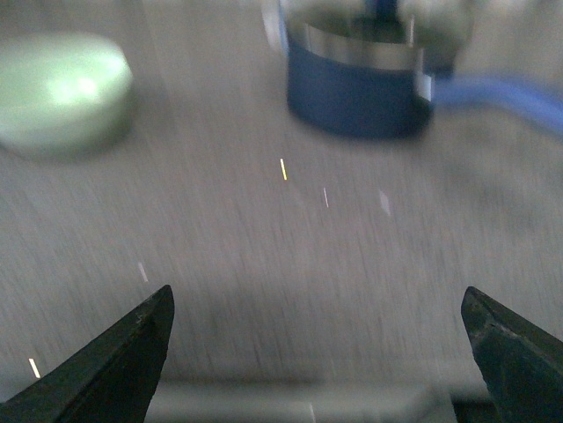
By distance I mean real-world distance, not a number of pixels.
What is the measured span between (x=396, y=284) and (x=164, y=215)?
18.5 centimetres

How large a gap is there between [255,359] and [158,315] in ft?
0.441

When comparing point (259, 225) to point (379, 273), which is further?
point (259, 225)

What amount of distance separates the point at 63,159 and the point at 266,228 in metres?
0.211

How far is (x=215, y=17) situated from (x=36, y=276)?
539 millimetres

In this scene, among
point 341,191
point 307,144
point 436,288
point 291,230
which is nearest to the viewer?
point 436,288

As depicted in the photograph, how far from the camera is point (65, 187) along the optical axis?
302mm

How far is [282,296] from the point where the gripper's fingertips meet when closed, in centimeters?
13.9

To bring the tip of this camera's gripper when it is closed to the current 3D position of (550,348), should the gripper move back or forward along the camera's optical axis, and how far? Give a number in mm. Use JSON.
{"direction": "back", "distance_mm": 26}

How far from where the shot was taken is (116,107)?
0.979ft

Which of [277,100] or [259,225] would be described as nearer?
[259,225]

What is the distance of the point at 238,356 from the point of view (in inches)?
8.23

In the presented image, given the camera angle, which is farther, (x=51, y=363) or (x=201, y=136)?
(x=201, y=136)

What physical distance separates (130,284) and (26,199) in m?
0.136

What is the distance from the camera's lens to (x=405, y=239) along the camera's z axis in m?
0.272

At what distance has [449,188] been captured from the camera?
0.316 m

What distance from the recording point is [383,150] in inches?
13.84

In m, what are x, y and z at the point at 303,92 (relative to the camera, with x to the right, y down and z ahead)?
(0.021, -0.122, 0.344)

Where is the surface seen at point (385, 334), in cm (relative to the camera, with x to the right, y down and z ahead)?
(6.5, 7.5, 22.0)

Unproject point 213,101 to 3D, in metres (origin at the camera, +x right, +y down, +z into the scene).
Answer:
(-0.081, -0.134, 0.410)

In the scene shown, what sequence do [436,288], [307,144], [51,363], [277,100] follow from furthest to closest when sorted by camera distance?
[277,100], [307,144], [436,288], [51,363]

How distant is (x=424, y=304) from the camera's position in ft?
0.769

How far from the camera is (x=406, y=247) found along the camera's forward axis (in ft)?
0.877

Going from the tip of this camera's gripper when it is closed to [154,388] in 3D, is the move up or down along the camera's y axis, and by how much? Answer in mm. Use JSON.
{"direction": "down", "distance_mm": 22}

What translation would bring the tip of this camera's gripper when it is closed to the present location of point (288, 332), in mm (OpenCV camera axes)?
(-3, 50, 118)

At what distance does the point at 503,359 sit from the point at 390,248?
0.185 m

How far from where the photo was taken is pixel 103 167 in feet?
1.053
